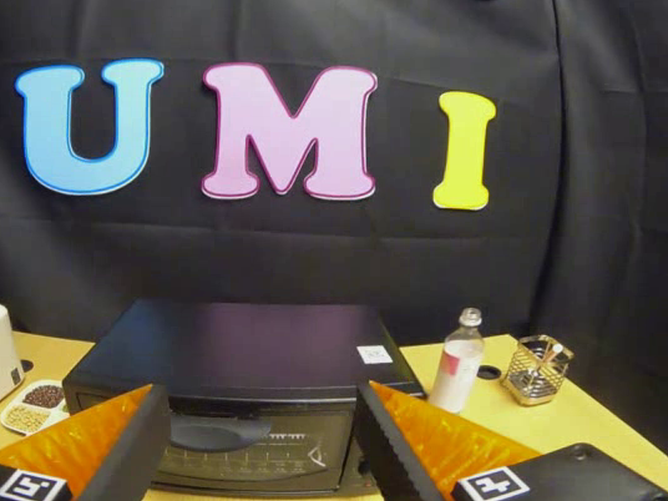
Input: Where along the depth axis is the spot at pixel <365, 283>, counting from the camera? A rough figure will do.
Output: around 89cm
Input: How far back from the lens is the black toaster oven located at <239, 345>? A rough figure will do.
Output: around 40cm
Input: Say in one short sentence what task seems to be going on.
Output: The gripper seems to be approaching the toaster oven, perhaps to open its door.
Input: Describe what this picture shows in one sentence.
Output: A gripper with orange fingers is in front of a black toaster oven on a light wooden table, with a bottle and a metal basket to the right and large blue, pink and yellow letters spelling UMI on a black curtain behind.
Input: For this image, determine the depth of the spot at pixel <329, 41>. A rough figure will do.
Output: around 76cm
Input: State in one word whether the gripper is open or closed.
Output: Open
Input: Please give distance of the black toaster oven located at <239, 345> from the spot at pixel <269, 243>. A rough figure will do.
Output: around 43cm
